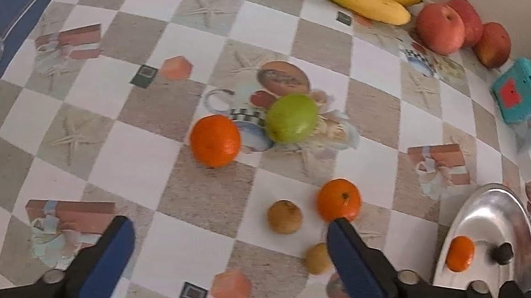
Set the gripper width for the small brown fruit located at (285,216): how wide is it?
2.5 cm
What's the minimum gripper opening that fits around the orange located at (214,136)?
3.8 cm
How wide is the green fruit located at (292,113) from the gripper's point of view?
4.3 cm
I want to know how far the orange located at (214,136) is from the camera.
20.6 cm
